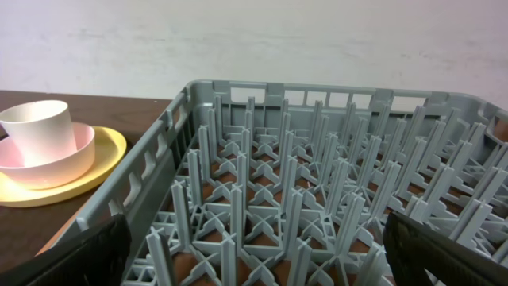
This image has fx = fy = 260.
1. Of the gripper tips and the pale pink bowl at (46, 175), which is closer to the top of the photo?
the pale pink bowl at (46, 175)
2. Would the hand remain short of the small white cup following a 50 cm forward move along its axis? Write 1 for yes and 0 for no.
0
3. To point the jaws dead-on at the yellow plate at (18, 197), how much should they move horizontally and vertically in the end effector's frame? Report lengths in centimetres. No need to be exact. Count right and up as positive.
-29, -12
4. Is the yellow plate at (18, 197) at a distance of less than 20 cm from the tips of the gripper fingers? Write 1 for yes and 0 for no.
0
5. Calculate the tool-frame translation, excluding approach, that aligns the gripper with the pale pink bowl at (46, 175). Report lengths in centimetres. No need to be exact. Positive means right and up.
-26, -10
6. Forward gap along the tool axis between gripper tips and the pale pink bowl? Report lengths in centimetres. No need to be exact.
20
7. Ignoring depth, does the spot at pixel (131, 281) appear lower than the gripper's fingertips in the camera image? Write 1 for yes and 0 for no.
1
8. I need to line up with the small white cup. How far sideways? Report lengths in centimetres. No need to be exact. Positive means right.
-27
